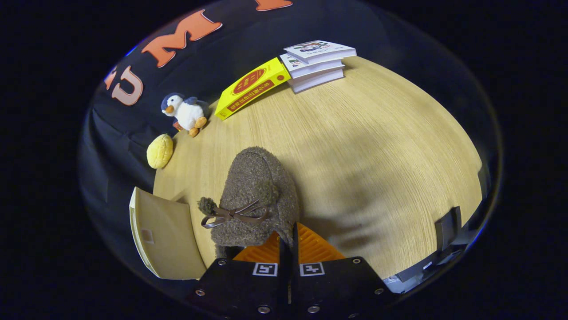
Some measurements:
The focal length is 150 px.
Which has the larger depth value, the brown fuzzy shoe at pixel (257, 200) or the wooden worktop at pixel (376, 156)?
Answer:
The wooden worktop.
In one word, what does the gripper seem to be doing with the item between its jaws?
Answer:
Grasping
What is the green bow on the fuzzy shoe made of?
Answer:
The bow on the shoe is brown rather than green, and it looks like ribbon or cord.
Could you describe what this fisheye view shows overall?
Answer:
A gripper reaches over a light wooden table, with a fuzzy brown shoe right in front of it. Farther back are a plush penguin, a yellow lemon-like object, a bright yellow box and a stack of white books or boxes. Dark fabric and large orange letters are visible behind the table.
